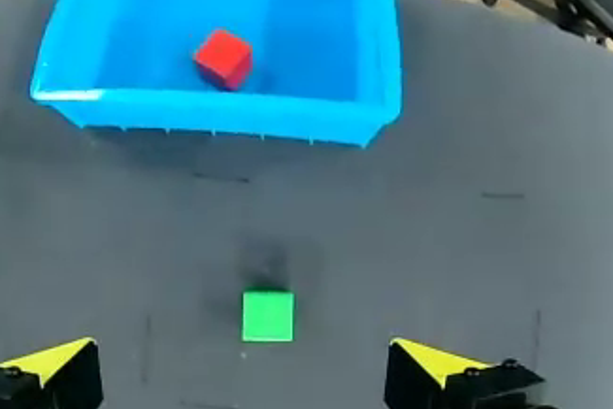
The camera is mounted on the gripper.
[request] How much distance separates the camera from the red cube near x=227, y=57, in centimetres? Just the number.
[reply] 25.3
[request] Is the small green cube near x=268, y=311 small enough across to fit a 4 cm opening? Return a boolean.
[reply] true
